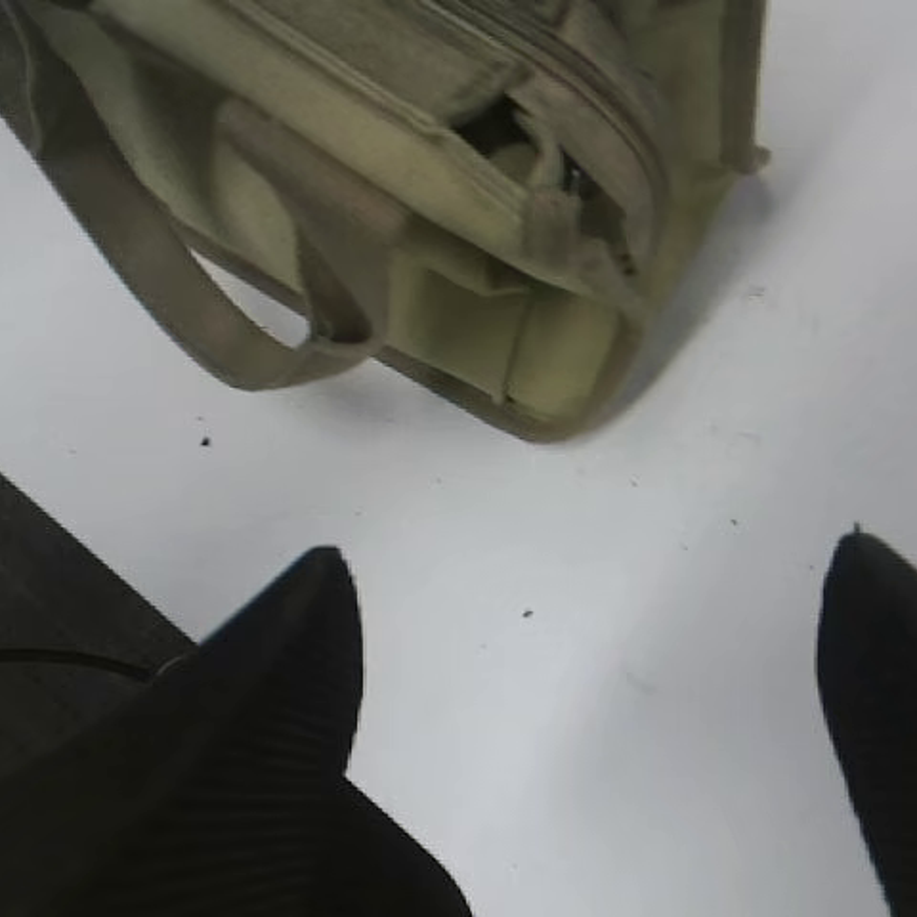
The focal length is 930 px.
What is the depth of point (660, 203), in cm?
26.8
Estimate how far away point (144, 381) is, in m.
0.402
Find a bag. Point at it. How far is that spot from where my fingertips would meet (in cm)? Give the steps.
Where the fingertips would meet: at (591, 620), depth ≈ 12.1 cm
Bag: at (478, 186), depth ≈ 20.2 cm
Forward = object depth - fingertip depth = 20.2 - 12.1 = 8.1 cm
Right of the fingertips ≈ -2.5 cm
Down from the fingertips ≈ -7.7 cm
Total distance = sqrt(forward^2 + right^2 + down^2) = sqrt(8.1^2 + (-2.5)^2 + (-7.7)^2) = 11.5 cm
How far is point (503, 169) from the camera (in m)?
0.203
